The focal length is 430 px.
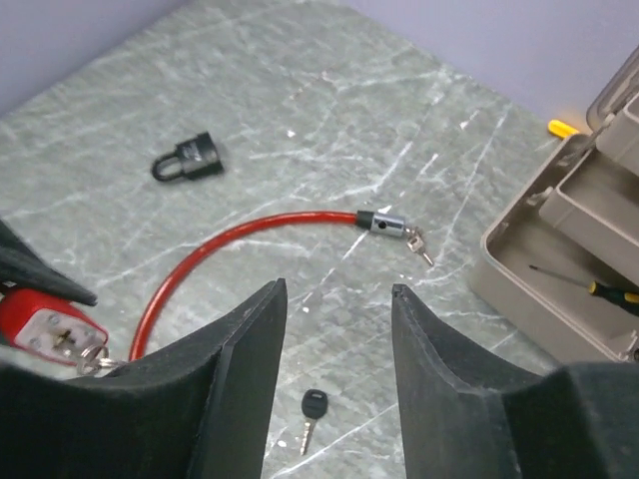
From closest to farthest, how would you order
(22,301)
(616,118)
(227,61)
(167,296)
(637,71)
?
(22,301) < (616,118) < (637,71) < (167,296) < (227,61)

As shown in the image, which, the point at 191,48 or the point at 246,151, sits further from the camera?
the point at 191,48

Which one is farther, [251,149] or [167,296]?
[251,149]

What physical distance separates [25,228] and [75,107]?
7.75 inches

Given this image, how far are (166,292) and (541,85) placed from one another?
57.9 centimetres

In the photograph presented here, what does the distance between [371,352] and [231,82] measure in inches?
17.80

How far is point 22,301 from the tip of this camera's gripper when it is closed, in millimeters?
126

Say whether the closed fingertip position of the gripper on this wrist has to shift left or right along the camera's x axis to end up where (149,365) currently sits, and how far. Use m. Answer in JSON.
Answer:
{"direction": "left", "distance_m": 0.037}

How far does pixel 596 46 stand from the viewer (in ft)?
1.678

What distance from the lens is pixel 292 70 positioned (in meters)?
0.676

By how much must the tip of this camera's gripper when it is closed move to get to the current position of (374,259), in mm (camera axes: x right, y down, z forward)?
(63, 7, 382)

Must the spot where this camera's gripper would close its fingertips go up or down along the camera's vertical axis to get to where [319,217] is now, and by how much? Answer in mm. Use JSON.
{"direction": "up", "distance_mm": 46}

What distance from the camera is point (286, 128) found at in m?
0.626

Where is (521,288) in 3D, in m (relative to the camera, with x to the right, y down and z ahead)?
(0.194, 0.047, 0.401)

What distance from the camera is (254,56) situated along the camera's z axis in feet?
2.268

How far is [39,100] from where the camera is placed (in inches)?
25.80

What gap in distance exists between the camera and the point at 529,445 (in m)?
0.040

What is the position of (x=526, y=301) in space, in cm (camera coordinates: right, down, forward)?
(20.5, 6.2, 41.3)

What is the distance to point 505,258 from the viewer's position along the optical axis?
0.520 metres

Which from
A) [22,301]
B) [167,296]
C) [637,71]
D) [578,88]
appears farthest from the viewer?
[578,88]

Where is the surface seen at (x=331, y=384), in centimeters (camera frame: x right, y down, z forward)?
(1.4, 15.7, 46.9)

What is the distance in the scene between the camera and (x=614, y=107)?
422 mm

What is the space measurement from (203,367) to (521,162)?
2.018ft

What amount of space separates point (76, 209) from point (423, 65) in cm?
54.3

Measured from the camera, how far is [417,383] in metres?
0.086

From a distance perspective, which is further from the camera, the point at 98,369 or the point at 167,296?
the point at 167,296

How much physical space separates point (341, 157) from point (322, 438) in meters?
0.356
